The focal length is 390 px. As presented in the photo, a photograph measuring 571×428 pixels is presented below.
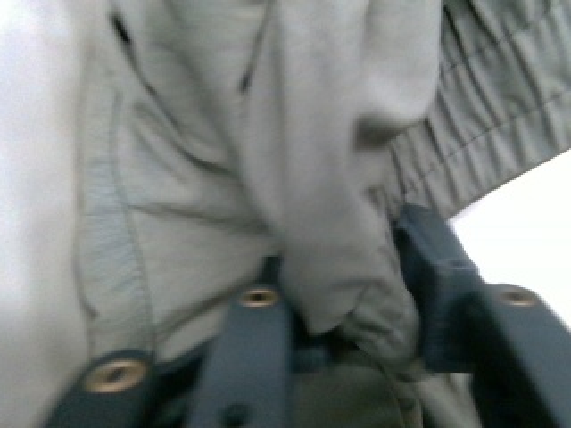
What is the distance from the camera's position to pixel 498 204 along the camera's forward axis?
0.140 m

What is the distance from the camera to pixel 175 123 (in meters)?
0.093

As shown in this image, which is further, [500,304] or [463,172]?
[463,172]

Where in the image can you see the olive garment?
(318, 179)

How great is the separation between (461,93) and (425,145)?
0.014 m

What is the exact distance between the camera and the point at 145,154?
0.096 metres

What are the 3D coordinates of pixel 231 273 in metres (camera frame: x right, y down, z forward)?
(-0.012, 0.014, 0.092)

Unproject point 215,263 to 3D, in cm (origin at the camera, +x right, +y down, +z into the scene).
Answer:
(-1.6, 1.1, 9.3)

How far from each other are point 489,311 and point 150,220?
0.074 metres

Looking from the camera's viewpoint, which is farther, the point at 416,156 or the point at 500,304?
the point at 416,156

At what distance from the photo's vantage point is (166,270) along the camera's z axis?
92mm

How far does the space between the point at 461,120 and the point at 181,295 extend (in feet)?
0.248

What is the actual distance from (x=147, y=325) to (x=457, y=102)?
87mm

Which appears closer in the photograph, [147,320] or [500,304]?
[500,304]

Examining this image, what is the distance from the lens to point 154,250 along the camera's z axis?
0.093m

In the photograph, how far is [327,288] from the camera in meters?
0.073

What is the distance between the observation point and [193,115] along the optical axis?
90 mm

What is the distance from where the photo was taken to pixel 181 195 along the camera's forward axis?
92 millimetres
